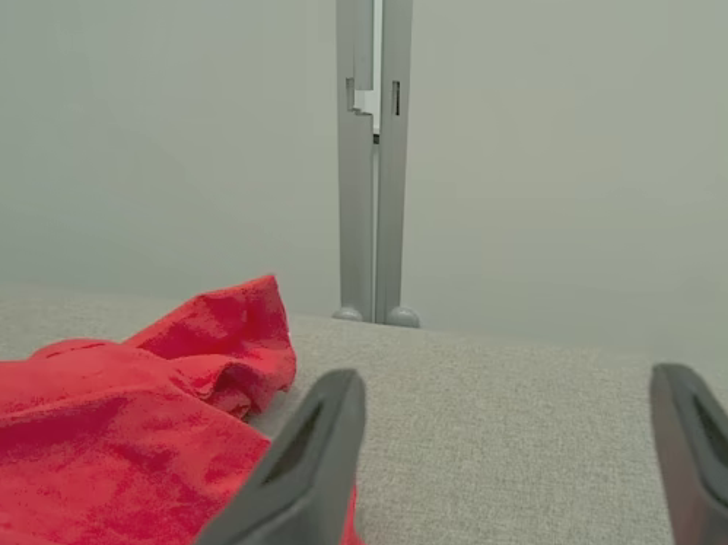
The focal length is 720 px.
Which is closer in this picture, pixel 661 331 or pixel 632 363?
pixel 632 363

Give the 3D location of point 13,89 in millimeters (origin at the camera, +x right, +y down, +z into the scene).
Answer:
(-389, -204, 896)

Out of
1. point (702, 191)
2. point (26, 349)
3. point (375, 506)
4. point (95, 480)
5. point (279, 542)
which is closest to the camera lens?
point (279, 542)

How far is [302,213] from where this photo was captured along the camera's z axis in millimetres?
859

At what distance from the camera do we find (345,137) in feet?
2.696

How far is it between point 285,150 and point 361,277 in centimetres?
16.7

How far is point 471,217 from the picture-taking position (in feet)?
2.700

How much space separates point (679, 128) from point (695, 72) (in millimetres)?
58

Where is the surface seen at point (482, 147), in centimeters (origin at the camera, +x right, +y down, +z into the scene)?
(13.1, -13.6, 79.4)

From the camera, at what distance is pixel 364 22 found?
77.8cm

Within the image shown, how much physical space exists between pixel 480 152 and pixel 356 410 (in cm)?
72.0

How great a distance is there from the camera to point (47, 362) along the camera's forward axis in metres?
0.311

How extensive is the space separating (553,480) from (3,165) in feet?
2.669

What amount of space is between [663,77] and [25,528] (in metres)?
0.685

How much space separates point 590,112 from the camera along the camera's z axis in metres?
0.750

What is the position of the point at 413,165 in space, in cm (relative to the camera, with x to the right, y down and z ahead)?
(5.8, -11.9, 82.2)

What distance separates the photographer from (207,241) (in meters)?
0.898

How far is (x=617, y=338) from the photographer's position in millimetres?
821

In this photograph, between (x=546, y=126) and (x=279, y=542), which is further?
(x=546, y=126)

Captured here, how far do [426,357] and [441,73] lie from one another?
408mm

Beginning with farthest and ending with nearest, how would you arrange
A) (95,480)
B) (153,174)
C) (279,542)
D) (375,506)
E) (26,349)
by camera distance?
(153,174)
(26,349)
(375,506)
(95,480)
(279,542)

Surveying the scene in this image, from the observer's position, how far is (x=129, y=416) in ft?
0.954
